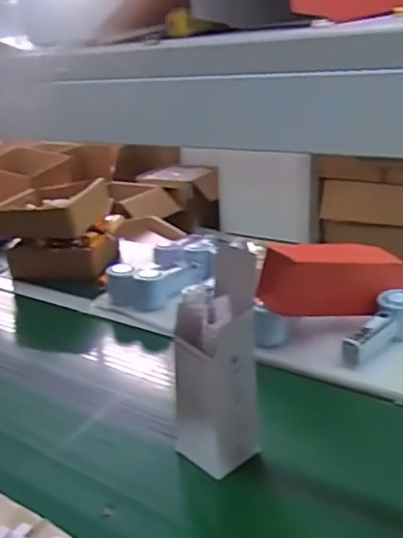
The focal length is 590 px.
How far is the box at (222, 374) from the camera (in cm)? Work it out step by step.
Edge pixels: (219, 241), (222, 478)
Actual size ≈ 26.7 cm
Size in pixels = sqrt((222 - 219)^2 + (478 - 241)^2) = 237 px
Distance = focal length * actual size / size in pixels = 590 * 26.7 / 237 = 66.5 cm
